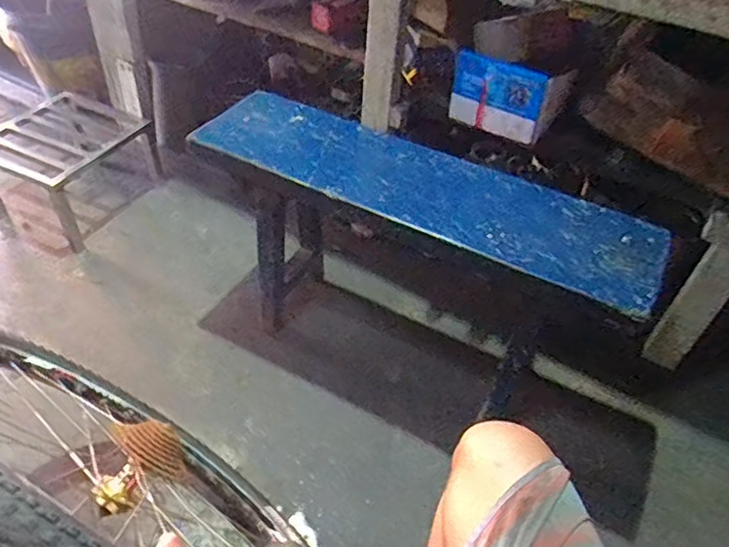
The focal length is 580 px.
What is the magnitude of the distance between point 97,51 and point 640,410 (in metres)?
1.645

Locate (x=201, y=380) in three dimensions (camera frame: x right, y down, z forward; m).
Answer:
(-0.343, 0.226, 1.219)

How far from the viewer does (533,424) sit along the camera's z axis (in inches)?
46.02

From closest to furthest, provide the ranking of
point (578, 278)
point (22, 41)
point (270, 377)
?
point (578, 278)
point (270, 377)
point (22, 41)

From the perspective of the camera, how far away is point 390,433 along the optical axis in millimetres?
1150

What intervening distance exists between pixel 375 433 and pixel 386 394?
5.00 inches

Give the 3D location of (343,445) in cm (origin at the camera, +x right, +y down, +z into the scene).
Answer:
(-4.1, 33.8, 113.3)

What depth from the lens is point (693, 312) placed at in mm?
1189

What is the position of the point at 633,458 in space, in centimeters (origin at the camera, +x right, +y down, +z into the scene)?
(51.9, 35.8, 111.4)

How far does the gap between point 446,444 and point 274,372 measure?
39.5cm

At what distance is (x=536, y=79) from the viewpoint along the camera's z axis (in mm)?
1011

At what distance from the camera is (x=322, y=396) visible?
1.220m

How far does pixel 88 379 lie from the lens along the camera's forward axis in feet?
3.225

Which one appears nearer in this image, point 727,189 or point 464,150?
point 727,189

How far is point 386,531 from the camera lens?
1033mm

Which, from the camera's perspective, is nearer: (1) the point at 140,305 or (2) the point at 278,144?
(2) the point at 278,144

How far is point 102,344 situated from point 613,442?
1.077m

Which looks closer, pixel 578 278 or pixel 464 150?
pixel 578 278

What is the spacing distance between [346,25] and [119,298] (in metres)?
0.808

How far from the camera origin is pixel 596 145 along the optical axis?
3.636 feet

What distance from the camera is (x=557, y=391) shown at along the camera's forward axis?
47.00 inches

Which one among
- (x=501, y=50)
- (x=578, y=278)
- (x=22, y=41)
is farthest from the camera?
(x=22, y=41)

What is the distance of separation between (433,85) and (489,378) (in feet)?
2.118
